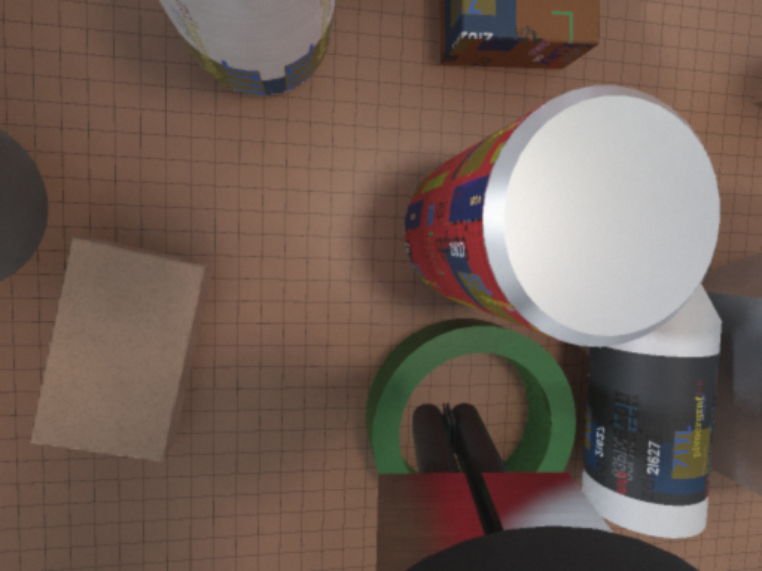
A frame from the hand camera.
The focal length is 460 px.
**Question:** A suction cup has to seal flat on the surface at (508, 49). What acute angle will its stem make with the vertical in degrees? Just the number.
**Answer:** 90

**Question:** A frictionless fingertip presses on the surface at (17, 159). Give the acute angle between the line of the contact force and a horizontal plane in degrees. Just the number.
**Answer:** 3

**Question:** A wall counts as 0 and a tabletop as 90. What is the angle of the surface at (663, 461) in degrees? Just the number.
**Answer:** 66

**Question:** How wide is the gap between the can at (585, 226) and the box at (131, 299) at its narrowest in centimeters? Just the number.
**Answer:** 9.1

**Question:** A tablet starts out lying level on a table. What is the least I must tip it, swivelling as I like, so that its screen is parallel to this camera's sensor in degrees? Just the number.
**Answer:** 11

